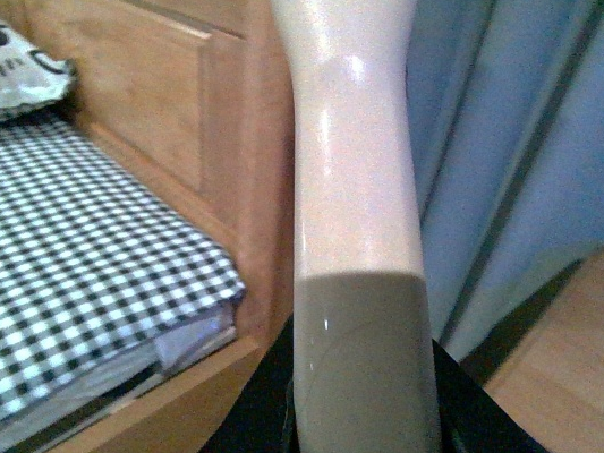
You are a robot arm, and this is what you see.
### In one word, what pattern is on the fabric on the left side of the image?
Checkered

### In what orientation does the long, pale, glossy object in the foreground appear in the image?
Upright

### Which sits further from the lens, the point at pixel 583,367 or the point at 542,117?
the point at 542,117

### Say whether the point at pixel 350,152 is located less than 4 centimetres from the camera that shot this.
no

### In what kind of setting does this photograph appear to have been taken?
It appears to be a bedroom with a wooden bed.

